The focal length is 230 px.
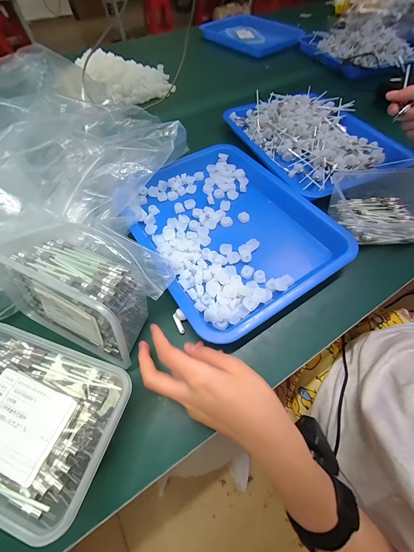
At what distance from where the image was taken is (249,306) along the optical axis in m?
0.285

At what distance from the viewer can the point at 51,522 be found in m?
0.160

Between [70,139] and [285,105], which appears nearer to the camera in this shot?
[70,139]

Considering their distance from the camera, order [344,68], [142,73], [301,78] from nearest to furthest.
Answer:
[142,73], [344,68], [301,78]

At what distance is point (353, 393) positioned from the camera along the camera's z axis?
40.5cm

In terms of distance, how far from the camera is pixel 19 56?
1.144 feet

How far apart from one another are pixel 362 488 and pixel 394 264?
0.328 metres

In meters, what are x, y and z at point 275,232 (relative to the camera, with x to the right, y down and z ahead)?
(0.116, -0.074, 0.386)

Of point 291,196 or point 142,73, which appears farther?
point 142,73

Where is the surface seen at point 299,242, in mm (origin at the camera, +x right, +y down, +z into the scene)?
(151, -55, 372)

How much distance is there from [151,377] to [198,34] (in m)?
1.193

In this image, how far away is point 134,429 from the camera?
268mm

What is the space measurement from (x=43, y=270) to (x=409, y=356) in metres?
0.572

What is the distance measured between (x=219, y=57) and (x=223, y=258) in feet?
3.249

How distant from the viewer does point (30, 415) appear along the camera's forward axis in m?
0.191

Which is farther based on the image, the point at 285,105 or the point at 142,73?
the point at 142,73

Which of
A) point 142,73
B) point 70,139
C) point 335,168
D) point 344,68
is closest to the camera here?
point 70,139

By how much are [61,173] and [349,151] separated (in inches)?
20.02

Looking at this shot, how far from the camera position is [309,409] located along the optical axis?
43.4cm

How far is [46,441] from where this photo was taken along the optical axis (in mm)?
180

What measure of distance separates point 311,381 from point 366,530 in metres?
0.216

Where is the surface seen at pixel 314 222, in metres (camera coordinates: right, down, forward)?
(0.168, -0.085, 0.358)

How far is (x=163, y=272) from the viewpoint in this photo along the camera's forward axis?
0.273m
